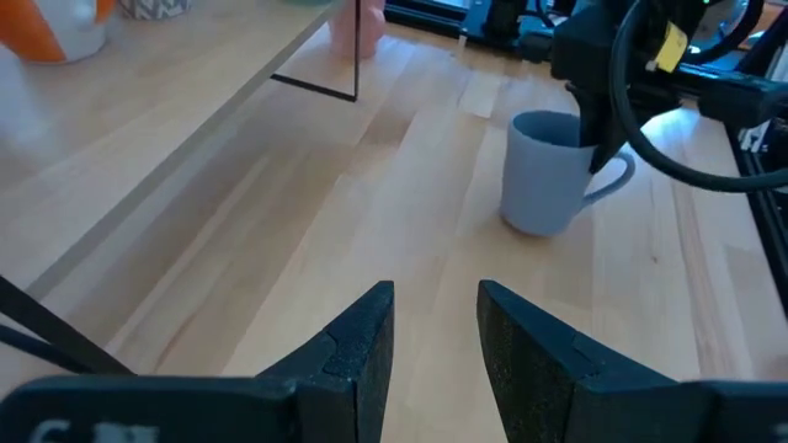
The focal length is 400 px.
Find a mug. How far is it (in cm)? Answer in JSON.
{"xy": [548, 160], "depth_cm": 34.2}
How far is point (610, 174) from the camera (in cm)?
49.1
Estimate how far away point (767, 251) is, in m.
0.443
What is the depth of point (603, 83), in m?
0.262
